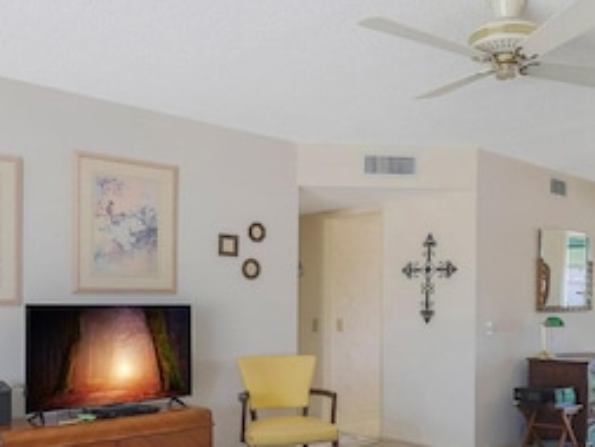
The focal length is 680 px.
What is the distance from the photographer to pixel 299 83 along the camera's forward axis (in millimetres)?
3999

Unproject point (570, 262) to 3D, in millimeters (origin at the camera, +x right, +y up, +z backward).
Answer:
(2627, -372, -6290)

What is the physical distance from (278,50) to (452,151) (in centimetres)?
239

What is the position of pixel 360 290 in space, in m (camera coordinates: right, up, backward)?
(0.63, -0.66, -6.50)

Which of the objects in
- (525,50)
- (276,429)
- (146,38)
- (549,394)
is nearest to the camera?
(525,50)

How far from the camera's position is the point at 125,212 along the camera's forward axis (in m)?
4.50

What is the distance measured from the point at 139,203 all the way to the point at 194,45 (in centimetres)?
139

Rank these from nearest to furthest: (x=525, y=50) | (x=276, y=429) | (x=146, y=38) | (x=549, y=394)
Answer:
1. (x=525, y=50)
2. (x=146, y=38)
3. (x=276, y=429)
4. (x=549, y=394)

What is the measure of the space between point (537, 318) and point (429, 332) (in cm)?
110

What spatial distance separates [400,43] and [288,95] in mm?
1048

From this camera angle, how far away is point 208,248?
486cm

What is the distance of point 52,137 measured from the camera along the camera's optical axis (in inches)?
168

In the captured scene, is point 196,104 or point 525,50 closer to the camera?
point 525,50

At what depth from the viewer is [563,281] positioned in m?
6.17

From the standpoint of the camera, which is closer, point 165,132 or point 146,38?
point 146,38

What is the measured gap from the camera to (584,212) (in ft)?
21.7

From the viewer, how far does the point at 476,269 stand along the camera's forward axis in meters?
5.36

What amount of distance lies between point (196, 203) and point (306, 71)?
56.8 inches

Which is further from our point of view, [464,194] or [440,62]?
[464,194]

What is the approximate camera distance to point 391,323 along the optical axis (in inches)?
234

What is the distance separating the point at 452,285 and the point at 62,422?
3124 millimetres

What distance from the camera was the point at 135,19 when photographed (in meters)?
3.24

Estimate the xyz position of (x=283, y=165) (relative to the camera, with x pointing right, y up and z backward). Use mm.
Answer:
(-80, 416, -5337)
